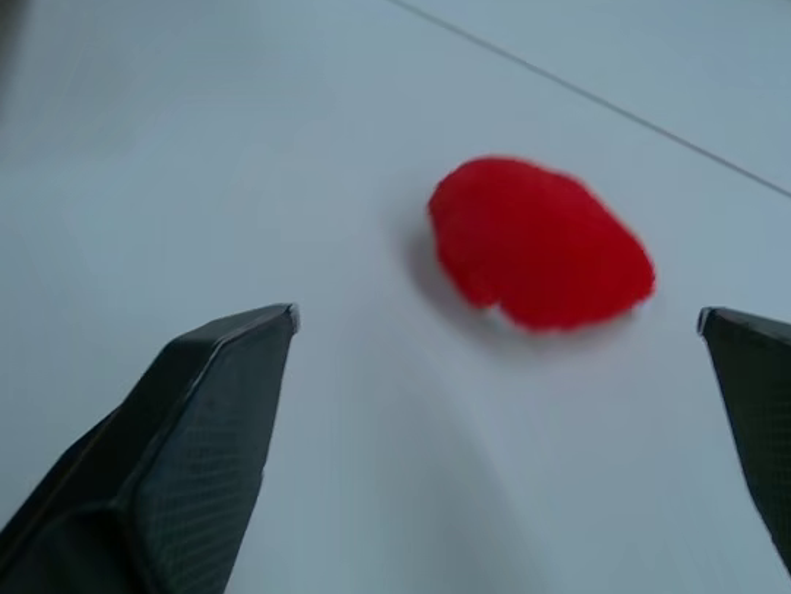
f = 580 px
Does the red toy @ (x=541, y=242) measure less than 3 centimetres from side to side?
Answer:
no
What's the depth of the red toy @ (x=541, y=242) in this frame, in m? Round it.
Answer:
About 0.18 metres from the camera.
